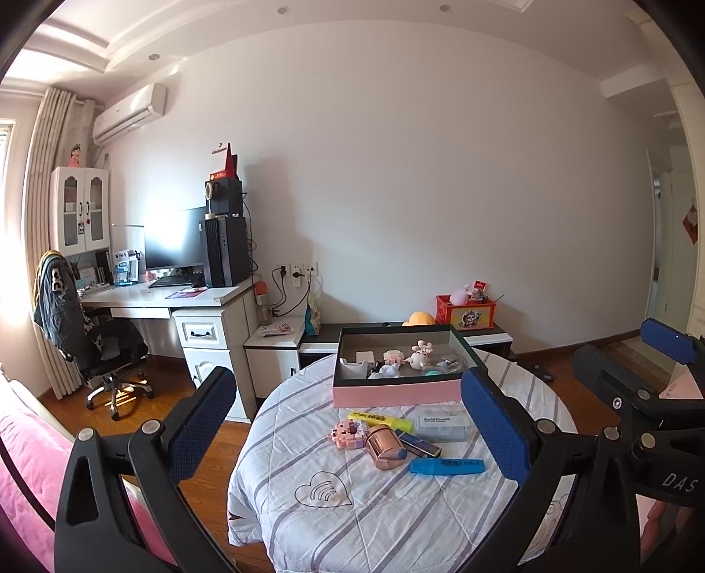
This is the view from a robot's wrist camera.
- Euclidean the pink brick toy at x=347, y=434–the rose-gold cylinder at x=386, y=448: 7 centimetres
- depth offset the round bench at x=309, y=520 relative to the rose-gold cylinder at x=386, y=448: -8 centimetres
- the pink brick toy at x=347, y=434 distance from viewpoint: 35 centimetres
